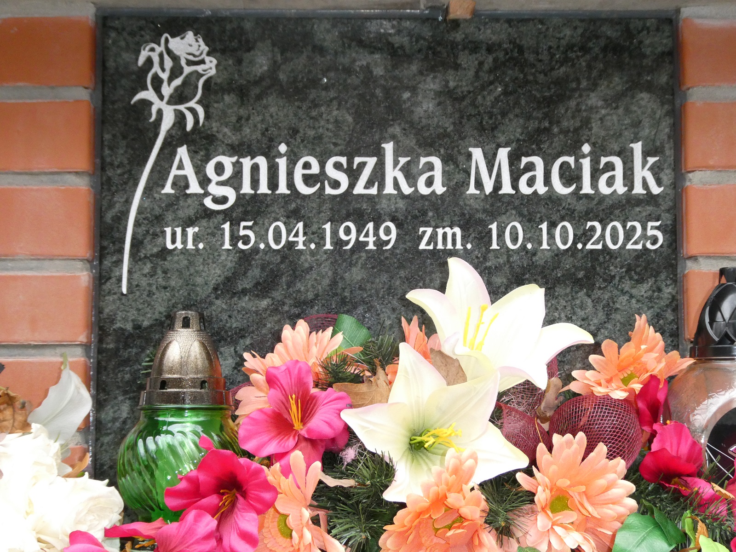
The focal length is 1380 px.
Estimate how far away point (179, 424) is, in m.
1.103
